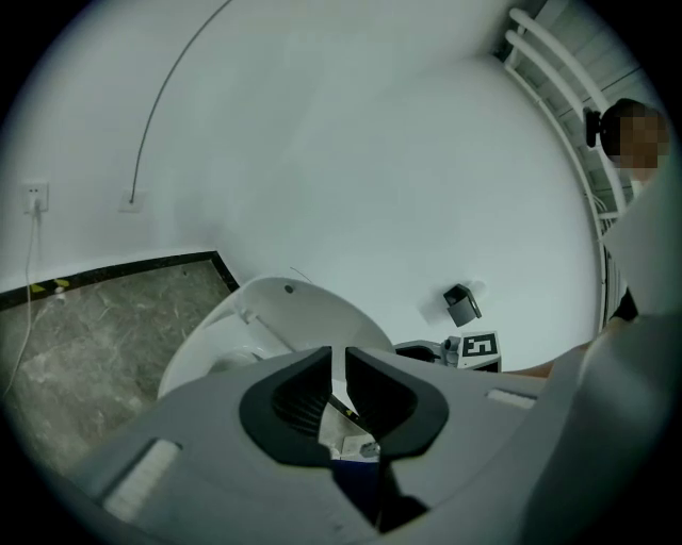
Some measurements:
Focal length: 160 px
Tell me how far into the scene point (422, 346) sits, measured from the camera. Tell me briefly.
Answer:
It's 27 cm away.
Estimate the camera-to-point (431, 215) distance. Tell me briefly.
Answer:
Approximately 71 cm.
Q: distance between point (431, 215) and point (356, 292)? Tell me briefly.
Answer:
Roughly 54 cm.
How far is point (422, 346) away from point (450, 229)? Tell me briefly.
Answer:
68 cm
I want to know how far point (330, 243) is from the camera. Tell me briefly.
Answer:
Depth: 81 cm.
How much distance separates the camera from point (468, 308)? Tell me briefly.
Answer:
Point (468, 308) sits about 66 cm away.
